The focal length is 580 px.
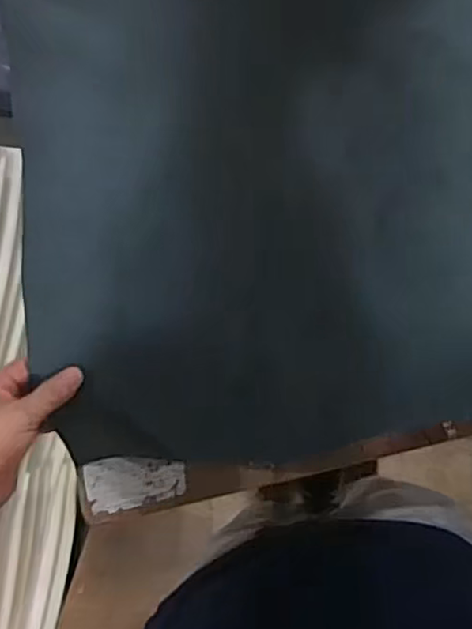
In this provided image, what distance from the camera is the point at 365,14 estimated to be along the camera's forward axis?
1.874 feet

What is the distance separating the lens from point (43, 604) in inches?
56.54

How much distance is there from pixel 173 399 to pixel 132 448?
0.066m

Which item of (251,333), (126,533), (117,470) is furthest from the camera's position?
(126,533)

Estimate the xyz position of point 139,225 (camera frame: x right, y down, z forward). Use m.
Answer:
(-0.094, -0.092, 0.578)

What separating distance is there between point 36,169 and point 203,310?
0.711ft

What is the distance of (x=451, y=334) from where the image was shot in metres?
0.580

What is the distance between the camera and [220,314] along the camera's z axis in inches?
21.85

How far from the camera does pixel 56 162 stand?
56.6cm

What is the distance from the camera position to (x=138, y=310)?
1.902 ft

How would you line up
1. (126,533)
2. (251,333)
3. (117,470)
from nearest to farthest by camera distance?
(251,333)
(117,470)
(126,533)

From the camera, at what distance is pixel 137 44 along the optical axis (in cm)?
55.1

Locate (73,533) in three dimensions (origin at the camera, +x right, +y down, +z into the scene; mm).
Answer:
(-375, 504, 1508)

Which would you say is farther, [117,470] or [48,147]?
[117,470]

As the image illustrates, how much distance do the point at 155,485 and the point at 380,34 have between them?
1.728 ft

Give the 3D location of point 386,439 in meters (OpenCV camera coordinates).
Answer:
(0.156, 0.124, 0.604)

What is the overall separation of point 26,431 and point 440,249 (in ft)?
1.384

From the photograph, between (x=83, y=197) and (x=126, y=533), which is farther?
(x=126, y=533)

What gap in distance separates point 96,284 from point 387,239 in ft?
0.967

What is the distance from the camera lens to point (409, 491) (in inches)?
26.21

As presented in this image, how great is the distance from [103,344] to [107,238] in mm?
103

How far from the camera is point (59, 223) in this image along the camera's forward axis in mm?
577
